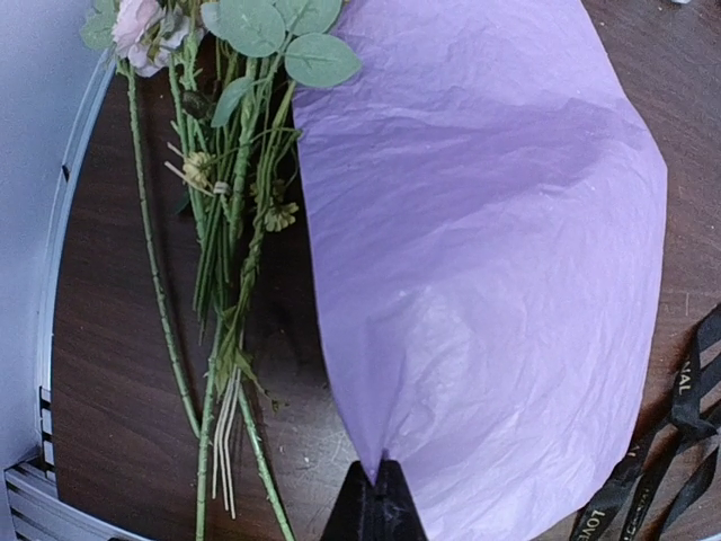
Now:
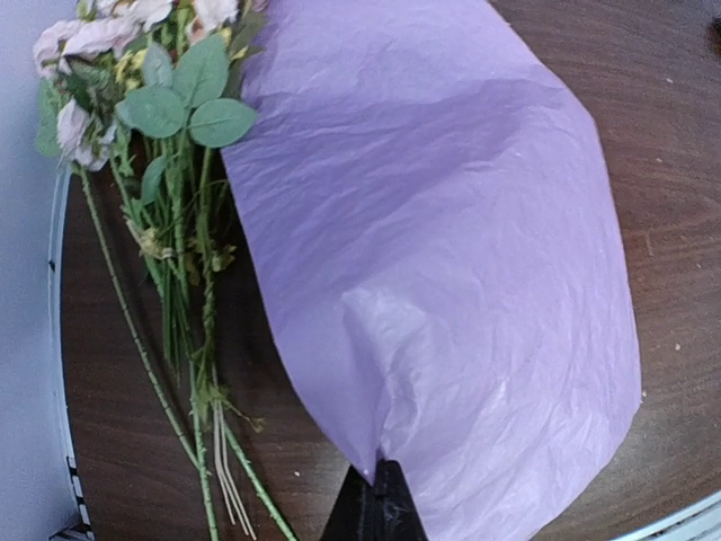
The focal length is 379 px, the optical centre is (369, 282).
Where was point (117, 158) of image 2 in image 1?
[178, 67]
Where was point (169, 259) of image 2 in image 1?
[222, 196]
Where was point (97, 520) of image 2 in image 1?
[62, 462]
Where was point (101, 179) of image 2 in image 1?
[151, 87]
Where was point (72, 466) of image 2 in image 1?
[45, 398]
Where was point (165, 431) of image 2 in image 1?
[165, 385]
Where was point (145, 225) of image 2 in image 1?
[197, 150]
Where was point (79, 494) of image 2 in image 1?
[47, 430]
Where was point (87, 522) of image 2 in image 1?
[50, 461]
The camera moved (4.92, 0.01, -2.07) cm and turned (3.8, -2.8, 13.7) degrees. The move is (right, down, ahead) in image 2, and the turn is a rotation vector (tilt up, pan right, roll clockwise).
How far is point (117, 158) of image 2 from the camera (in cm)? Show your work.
In image 1: (178, 67)
Lens distortion: too large to triangulate
Depth by eye: about 23.3 cm
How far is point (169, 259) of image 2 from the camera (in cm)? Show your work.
In image 1: (222, 196)
Lens distortion: too large to triangulate
Depth by eye: about 21.6 cm
